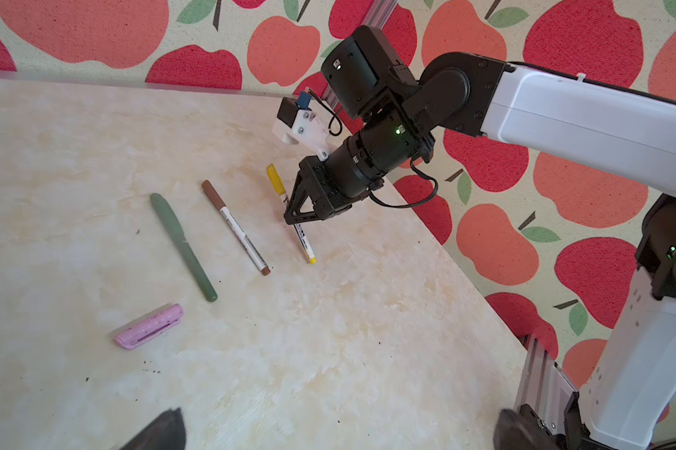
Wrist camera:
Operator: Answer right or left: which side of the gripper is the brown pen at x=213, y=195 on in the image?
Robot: Left.
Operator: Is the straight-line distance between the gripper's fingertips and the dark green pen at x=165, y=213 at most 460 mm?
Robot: Yes.
